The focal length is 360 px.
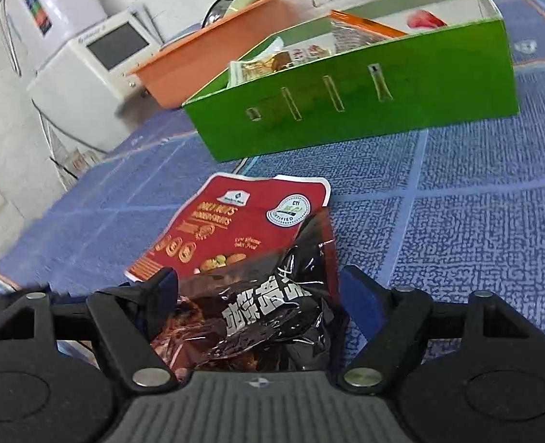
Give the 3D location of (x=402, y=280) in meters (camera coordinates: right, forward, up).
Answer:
(0.059, 0.155, -0.027)

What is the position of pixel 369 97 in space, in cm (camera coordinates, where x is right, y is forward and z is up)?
(6.9, 23.7, 8.6)

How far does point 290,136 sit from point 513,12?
371mm

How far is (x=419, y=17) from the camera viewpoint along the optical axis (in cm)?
24.4

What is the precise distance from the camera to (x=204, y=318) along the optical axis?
152mm

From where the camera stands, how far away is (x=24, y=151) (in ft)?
3.28

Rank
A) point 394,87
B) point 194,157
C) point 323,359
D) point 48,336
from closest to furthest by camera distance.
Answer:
point 48,336 → point 323,359 → point 394,87 → point 194,157

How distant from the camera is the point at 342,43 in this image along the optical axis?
0.25 metres

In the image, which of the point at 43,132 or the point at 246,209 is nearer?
the point at 246,209

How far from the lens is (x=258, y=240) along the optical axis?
0.698 feet

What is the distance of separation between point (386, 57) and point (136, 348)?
0.22 m

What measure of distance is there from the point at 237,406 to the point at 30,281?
0.42 meters

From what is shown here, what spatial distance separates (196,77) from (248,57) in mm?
227

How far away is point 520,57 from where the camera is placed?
0.25m

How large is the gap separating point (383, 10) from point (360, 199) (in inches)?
11.12

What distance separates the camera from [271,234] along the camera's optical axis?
215 millimetres

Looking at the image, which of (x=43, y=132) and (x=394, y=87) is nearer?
(x=394, y=87)

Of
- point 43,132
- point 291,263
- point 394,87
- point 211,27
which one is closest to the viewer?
point 291,263

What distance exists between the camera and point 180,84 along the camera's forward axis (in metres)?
0.62

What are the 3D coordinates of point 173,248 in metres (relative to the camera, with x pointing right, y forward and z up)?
(-0.067, 0.241, -0.019)

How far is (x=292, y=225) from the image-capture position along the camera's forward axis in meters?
0.22

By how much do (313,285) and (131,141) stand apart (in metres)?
0.62

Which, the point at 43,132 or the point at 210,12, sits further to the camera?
the point at 43,132
